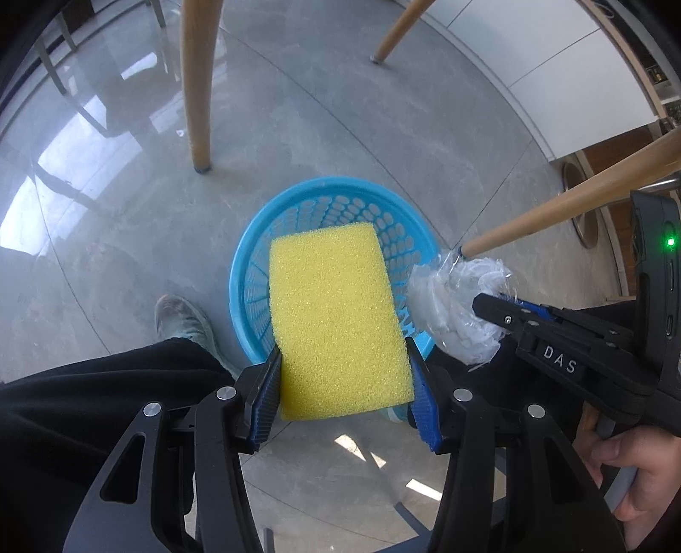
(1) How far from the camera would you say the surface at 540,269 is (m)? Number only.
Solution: 0.726
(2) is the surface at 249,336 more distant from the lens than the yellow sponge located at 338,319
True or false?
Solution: true
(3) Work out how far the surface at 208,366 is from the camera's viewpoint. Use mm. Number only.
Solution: 340
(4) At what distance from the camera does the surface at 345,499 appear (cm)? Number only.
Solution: 50.5
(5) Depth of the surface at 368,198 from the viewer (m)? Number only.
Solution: 0.317
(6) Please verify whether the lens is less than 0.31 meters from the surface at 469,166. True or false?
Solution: false
